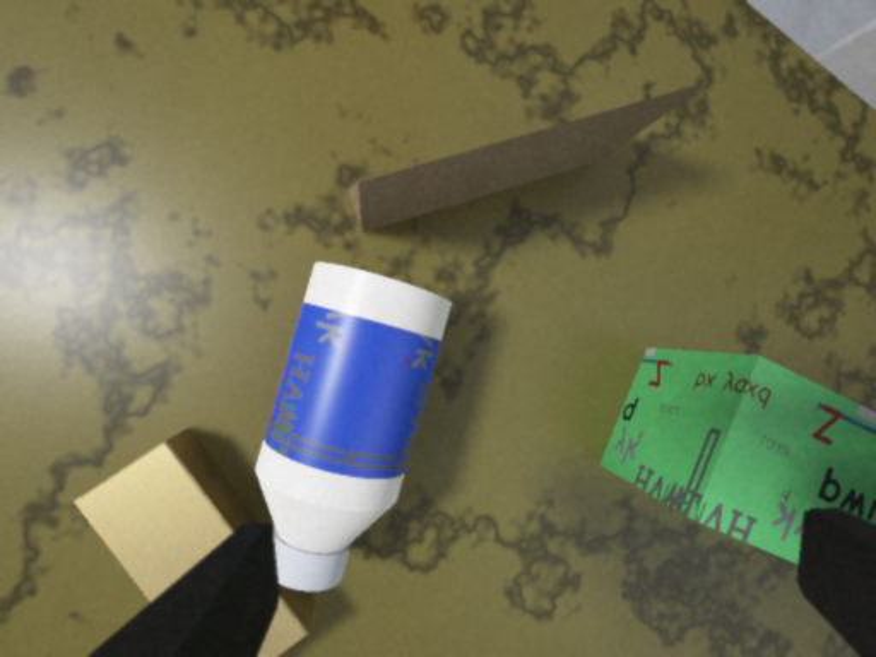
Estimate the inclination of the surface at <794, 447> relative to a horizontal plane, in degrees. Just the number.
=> 0
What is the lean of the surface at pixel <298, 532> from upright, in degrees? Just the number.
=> 53
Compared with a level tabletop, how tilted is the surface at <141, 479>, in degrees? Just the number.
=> 0
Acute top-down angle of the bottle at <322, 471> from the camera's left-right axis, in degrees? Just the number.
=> 74
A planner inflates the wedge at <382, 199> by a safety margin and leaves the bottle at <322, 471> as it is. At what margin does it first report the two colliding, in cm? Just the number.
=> 2.2
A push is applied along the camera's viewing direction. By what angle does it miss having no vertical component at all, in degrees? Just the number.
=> 82
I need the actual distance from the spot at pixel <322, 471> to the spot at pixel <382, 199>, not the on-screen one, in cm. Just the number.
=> 9.5
